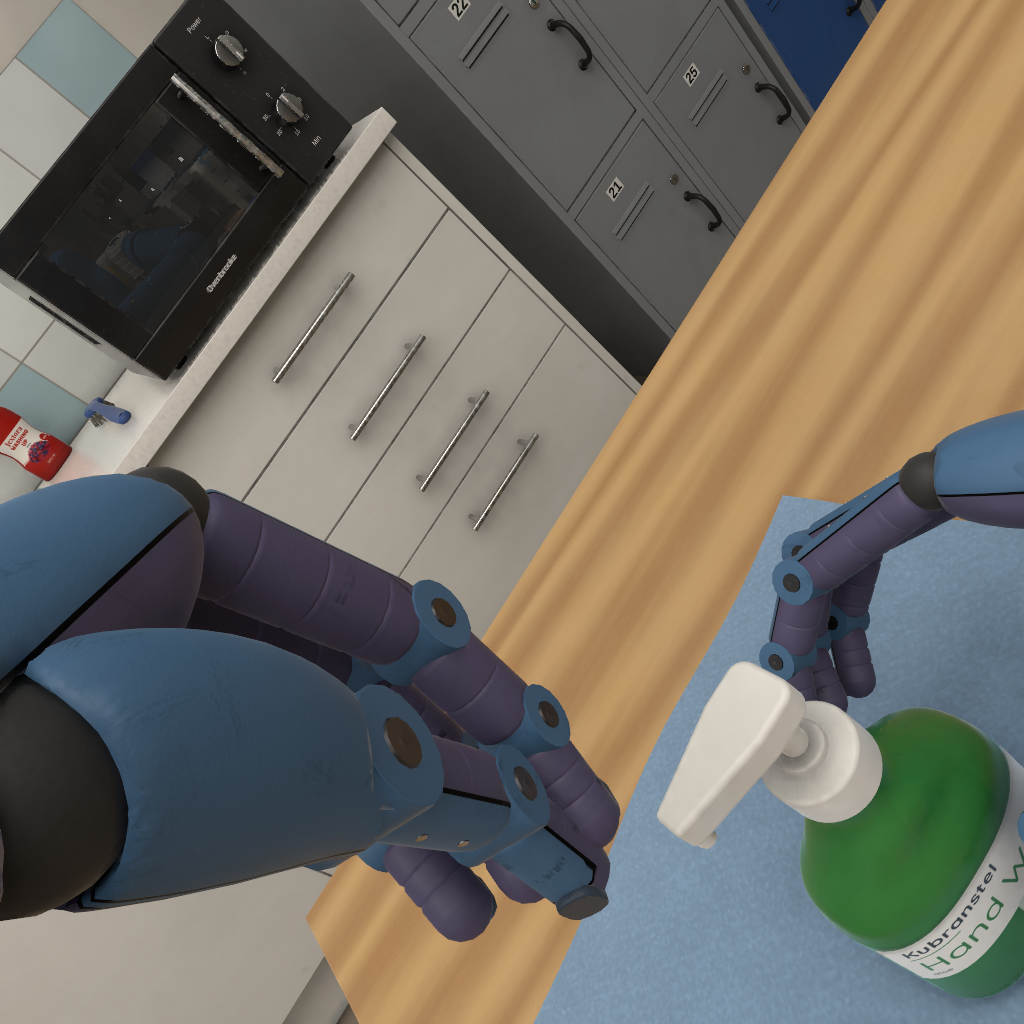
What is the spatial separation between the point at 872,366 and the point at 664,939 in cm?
33.0

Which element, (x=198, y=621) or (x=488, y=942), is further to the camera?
(x=488, y=942)

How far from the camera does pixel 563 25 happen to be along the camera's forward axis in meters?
1.51

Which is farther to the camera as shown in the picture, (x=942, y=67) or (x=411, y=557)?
(x=411, y=557)

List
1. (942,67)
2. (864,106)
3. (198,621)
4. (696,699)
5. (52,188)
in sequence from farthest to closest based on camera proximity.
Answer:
(52,188)
(864,106)
(942,67)
(696,699)
(198,621)

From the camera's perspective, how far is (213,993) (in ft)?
4.54

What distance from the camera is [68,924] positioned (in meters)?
1.25

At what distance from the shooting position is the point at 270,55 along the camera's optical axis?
1151 millimetres

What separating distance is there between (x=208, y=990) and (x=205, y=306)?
3.581ft

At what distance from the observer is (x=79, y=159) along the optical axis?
106.0 cm

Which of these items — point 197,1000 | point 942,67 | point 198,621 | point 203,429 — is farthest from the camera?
point 197,1000

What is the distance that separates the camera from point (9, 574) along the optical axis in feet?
0.29

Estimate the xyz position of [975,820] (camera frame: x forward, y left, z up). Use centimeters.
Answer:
(24.7, -13.6, -9.0)

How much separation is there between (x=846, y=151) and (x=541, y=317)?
0.88 meters

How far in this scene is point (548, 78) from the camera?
1.55m

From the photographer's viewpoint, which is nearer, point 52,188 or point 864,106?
point 864,106

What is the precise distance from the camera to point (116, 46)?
1.58 metres

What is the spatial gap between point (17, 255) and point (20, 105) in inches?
27.28

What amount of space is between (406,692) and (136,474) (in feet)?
0.25

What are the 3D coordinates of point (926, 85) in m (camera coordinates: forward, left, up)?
(0.602, -0.296, 0.305)

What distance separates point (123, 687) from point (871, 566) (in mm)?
280

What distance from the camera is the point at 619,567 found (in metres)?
0.55

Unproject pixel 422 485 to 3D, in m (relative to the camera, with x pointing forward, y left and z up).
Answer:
(1.372, 0.146, 0.043)
